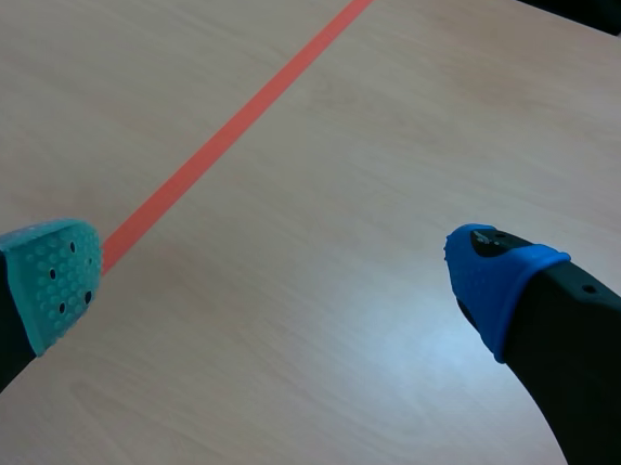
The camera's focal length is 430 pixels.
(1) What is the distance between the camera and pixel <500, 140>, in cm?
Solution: 41.4 cm
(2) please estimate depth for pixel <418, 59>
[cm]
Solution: 47.1 cm
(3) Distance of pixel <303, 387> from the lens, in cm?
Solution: 28.3 cm
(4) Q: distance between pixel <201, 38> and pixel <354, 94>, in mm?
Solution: 182 mm
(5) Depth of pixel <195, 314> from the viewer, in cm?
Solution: 30.2 cm
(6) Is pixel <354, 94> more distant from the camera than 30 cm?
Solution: yes
